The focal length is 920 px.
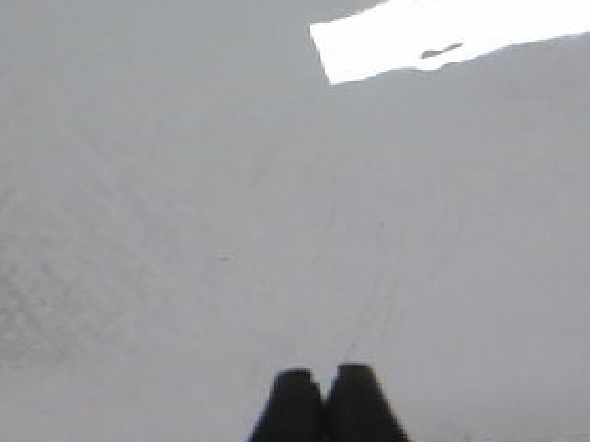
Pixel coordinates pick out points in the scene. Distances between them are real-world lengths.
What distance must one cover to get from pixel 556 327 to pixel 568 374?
0.047 feet

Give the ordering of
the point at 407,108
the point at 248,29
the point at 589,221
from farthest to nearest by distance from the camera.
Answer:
the point at 248,29 > the point at 407,108 > the point at 589,221

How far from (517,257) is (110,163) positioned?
5.96 inches

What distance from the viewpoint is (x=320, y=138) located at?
1.051 feet

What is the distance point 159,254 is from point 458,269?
10.5cm

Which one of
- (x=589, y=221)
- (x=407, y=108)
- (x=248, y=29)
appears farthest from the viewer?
(x=248, y=29)

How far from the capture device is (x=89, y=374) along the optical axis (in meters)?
0.32

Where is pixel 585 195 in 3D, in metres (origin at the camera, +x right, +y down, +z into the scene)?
(0.091, -0.008, 0.288)

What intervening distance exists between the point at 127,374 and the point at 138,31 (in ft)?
0.42

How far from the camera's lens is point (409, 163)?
0.31 m

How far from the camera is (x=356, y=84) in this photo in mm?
321

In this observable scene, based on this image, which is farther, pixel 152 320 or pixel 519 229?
pixel 152 320

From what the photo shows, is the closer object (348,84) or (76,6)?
(348,84)

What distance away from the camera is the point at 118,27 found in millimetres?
357

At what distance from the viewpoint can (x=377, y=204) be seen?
0.31 m

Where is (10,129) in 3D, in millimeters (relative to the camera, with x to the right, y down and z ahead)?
(-109, -35, 360)

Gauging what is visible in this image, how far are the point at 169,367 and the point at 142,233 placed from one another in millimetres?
49

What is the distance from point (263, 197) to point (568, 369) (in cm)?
11.5

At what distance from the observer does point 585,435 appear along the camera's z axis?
0.889 feet

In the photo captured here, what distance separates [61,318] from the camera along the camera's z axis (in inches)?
13.10

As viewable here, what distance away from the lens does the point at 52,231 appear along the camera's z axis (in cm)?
34.3

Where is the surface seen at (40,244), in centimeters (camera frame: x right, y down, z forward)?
(-9.3, 0.8, 34.3)

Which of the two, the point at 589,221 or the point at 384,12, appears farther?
the point at 384,12
